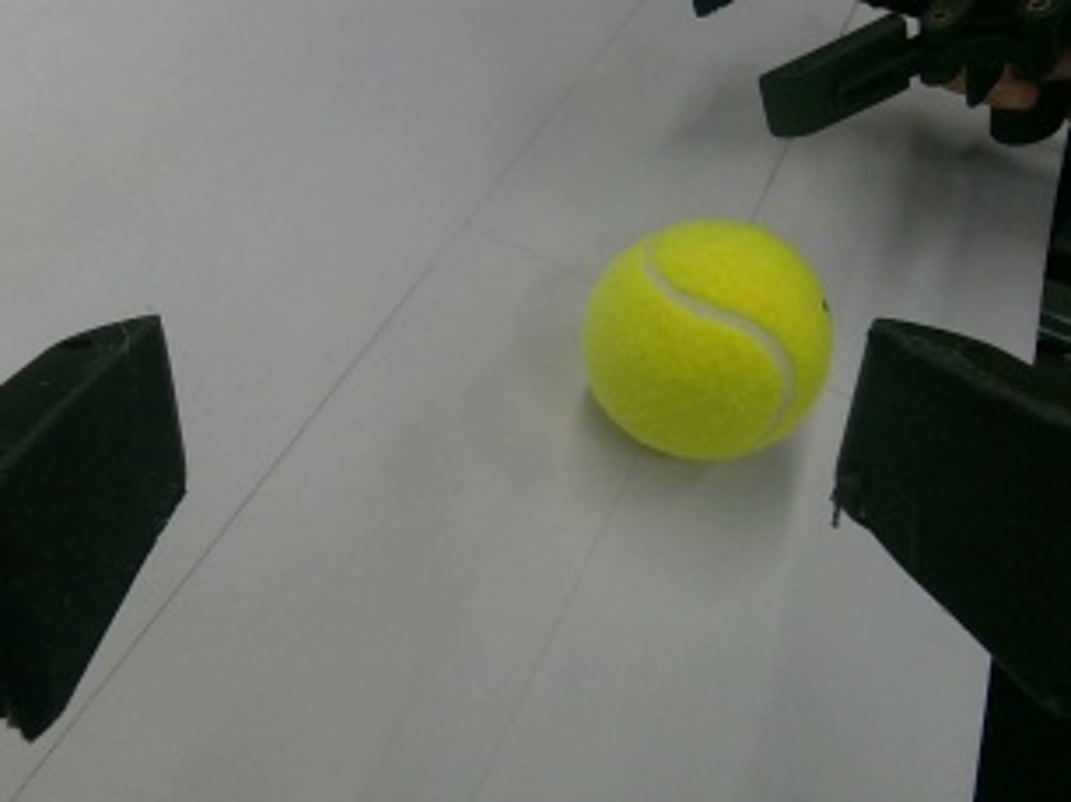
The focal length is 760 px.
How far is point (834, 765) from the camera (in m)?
0.188
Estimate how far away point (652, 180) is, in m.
0.304
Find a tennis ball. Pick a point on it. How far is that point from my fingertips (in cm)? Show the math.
Where the fingertips would meet: at (495, 387), depth ~ 10.8 cm
Tennis ball: at (705, 309), depth ~ 18.5 cm
Ahead = object depth - fingertip depth = 18.5 - 10.8 = 7.7 cm
Right of the fingertips ~ 5.4 cm
Down from the fingertips ~ -2.2 cm
Distance = sqrt(ahead**2 + right**2 + down**2) = sqrt(7.7**2 + 5.4**2 + (-2.2)**2) = 9.7 cm
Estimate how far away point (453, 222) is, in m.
0.281
